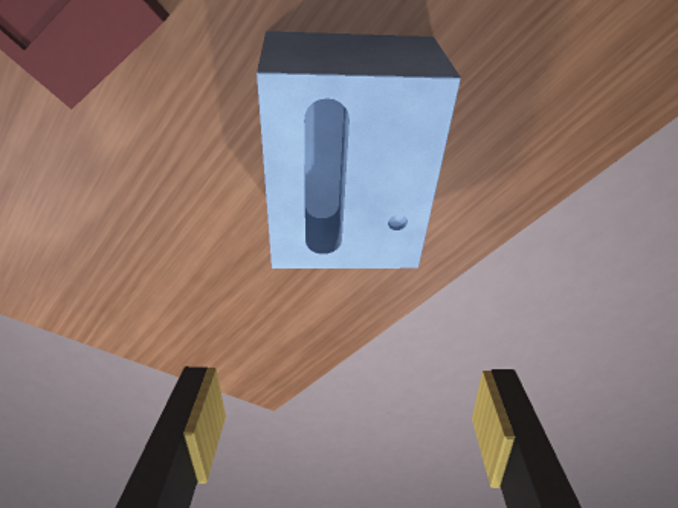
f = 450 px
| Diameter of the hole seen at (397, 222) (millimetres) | 13 |
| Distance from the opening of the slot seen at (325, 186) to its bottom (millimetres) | 41 |
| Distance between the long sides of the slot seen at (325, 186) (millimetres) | 25 |
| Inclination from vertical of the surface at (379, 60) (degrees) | 0 |
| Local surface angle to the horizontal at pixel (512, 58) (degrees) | 0 |
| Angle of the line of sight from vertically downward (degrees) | 42 |
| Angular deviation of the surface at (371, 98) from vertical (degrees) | 90 |
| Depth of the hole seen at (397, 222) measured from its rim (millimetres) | 4 |
